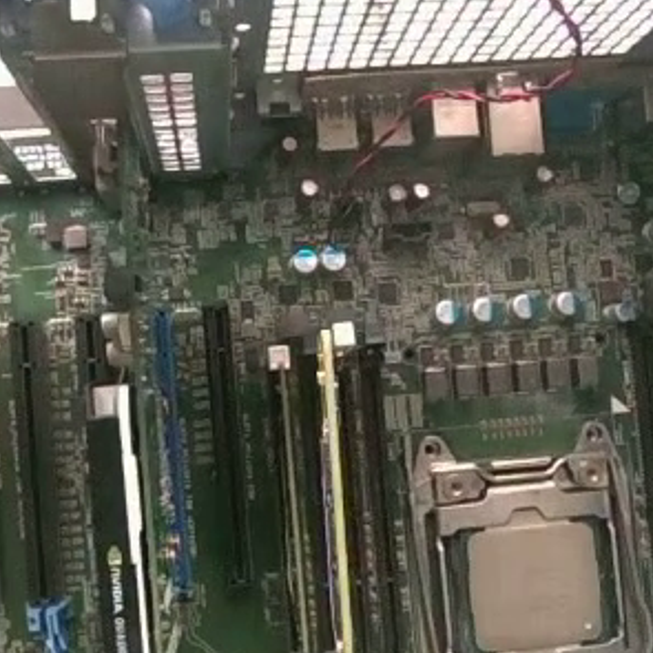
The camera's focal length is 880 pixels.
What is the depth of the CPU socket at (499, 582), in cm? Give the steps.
Real span ≈ 7.6 cm
Opposite edges: (415, 589), (638, 572)
Span in the image = sqrt((638 - 415)^2 + (589 - 572)^2) = 224 px
Distance = focal length * real span / span in the image = 880 * 7.6 / 224 = 29.9 cm
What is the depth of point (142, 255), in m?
0.237
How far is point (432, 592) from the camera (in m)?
0.289
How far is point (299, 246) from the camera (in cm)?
29.4
